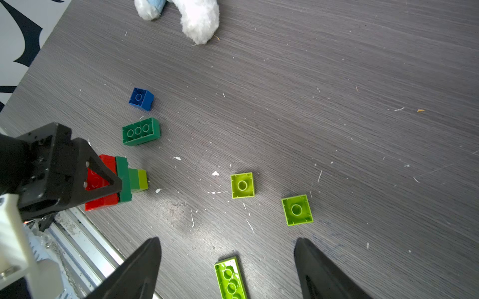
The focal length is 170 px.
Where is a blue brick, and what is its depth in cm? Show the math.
Location: (140, 99)
Endpoints: (131, 94), (152, 102)
Size in the image = sqrt((152 - 131)**2 + (102 - 94)**2) = 22 px
Physical size ~ 4.1 cm
Distance from the camera = focal length * physical size / size in the image = 170 * 4.1 / 22 = 31.7 cm
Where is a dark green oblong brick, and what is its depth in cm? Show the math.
Location: (140, 131)
Endpoints: (122, 138), (159, 126)
Size in the image = sqrt((159 - 122)**2 + (138 - 126)**2) = 39 px
Physical size ~ 7.1 cm
Distance from the camera = focal length * physical size / size in the image = 170 * 7.1 / 39 = 30.9 cm
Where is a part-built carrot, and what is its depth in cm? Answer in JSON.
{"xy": [124, 179], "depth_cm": 24.4}
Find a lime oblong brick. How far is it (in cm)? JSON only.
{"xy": [231, 279], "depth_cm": 23.1}
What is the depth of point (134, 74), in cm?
35.4
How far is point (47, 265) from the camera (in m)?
0.140
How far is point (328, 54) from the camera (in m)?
0.265
